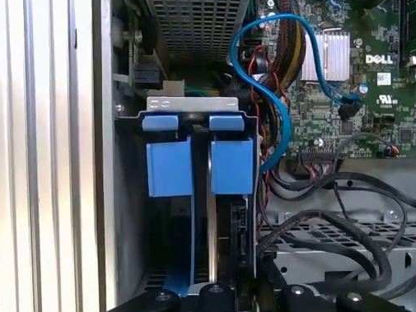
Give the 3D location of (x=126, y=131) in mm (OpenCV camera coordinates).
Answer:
(-41, -12, 168)

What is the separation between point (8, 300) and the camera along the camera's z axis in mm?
304

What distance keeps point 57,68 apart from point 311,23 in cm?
23.8

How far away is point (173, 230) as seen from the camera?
305 mm

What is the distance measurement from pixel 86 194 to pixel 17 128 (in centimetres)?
8.7

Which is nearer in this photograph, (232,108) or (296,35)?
(232,108)

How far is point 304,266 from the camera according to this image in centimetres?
21.8

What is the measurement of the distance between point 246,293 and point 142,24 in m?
0.150

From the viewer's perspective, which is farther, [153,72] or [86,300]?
[86,300]

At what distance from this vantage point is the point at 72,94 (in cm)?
31.2

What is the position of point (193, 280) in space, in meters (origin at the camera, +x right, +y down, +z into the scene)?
(-0.009, 0.075, 0.194)

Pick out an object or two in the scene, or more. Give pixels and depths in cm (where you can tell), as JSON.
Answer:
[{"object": "green motherboard", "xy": [385, 67], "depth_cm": 30.0}, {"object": "black connector", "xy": [237, 219], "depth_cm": 16.3}, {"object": "blue cable", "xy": [271, 97]}]

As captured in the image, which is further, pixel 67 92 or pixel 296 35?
pixel 67 92

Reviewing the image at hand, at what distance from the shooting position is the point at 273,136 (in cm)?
22.9

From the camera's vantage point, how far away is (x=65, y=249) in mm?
308

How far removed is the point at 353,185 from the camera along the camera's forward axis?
0.312 meters

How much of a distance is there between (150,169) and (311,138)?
187 millimetres

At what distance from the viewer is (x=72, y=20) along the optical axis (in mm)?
313
